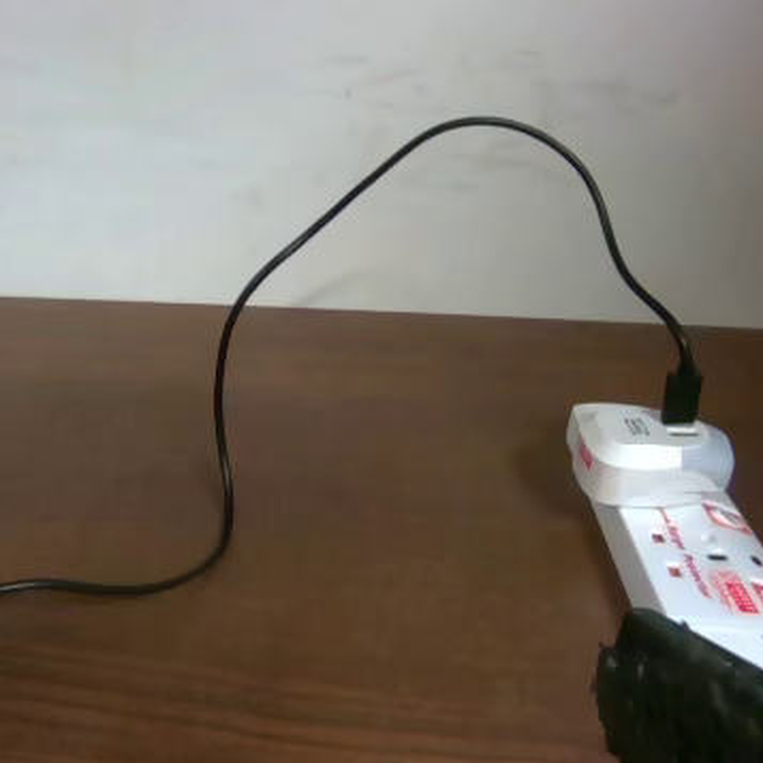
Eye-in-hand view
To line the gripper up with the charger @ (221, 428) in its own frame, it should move 1.7 inches left and 5.3 inches down.
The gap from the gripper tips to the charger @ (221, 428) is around 13.5 inches.
